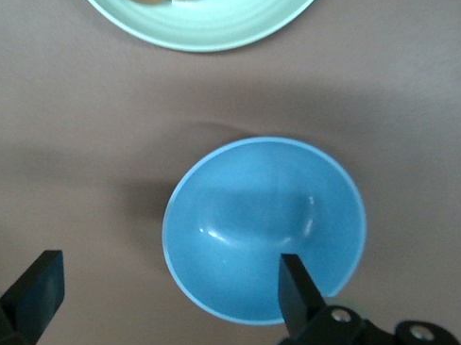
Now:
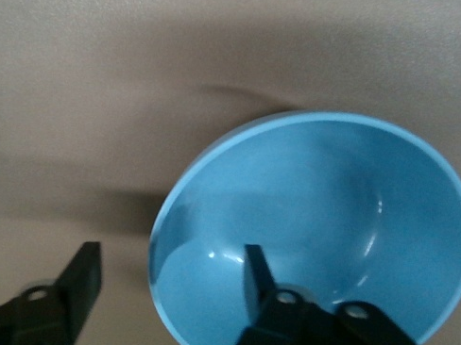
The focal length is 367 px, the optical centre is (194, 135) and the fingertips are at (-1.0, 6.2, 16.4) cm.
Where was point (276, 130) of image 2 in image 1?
[243, 147]
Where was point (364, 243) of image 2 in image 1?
[304, 227]
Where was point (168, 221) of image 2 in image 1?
[174, 207]
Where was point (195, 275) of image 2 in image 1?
[191, 242]
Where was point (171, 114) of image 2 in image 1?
[177, 139]
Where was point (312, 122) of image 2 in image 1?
[265, 142]
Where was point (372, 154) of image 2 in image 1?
[305, 167]
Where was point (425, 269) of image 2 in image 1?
[338, 244]
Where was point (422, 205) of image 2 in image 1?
[336, 203]
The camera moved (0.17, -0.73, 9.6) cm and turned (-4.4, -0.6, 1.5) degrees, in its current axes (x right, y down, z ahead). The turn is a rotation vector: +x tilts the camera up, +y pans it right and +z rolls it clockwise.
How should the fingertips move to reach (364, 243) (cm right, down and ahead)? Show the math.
Same point in image 1: (304, 227)
Lens distortion: small
Corrected for the turn = (304, 227) rotated by (4.4, 0.6, -1.5) degrees = (308, 195)
Parallax in x = 308 - 364 = -56 px
Pixels from centre = 308 - 194 = 114 px
Depth = (focal length * move right - pixels from centre * move ahead) / parallax = (367 * 0.17 - 114 * 9.6) / (-56) = (62.39 - 1094.4) / (-56) = -1032.01 / (-56) = 18.4 cm
Right of the camera = (x - centre x) * depth / focal length = (364 - 194) * 18.4 / 367 = 8.5 cm
Down from the camera = (y - centre y) * depth / focal length = (243 - 135) * 18.4 / 367 = 5.4 cm
Offset = (right, down, depth) - fingertips = (8.5, 5.4, 18.4) - (-1.0, 6.2, 16.4) = (9.5, -0.8, 2.0) cm
If I closed now, would that point be between the fingertips? no
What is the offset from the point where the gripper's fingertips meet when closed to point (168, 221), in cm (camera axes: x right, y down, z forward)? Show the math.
Same point in image 1: (174, 207)
Lens distortion: small
Corrected for the turn = (174, 207) rotated by (4.4, 0.6, -1.5) degrees = (180, 179)
Parallax in y = 179 - 221 = -42 px
Pixels from centre = 179 - 135 = 44 px
Depth = (focal length * move down - pixels from centre * move ahead) / parallax = (367 * (-0.73) - 44 * 9.6) / (-42) = (-267.91 - 422.4) / (-42) = -690.31 / (-42) = 16.4 cm
Right of the camera = (x - centre x) * depth / focal length = (168 - 194) * 16.4 / 367 = -1.2 cm
Down from the camera = (y - centre y) * depth / focal length = (221 - 135) * 16.4 / 367 = 3.8 cm
Offset = (right, down, depth) - fingertips = (-1.2, 3.8, 16.4) - (-1.0, 6.2, 16.4) = (-0.2, -2.4, 0.0) cm
If I closed now, would that point be between the fingertips? no
